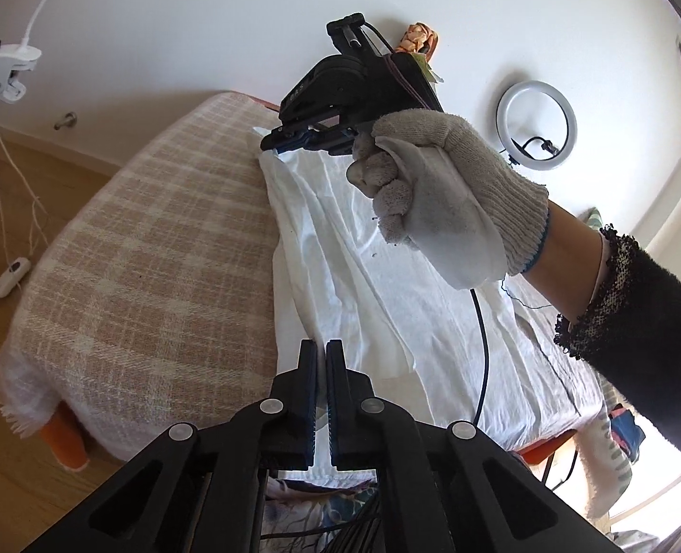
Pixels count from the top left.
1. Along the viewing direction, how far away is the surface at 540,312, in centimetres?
56.9 cm
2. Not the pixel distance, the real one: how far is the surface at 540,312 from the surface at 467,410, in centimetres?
52.1 cm
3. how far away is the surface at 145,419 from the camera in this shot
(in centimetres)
10.4 cm
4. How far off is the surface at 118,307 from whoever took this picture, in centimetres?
12.5 cm
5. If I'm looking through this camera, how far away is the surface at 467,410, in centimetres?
20.1 cm
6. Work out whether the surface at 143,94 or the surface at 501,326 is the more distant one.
the surface at 143,94
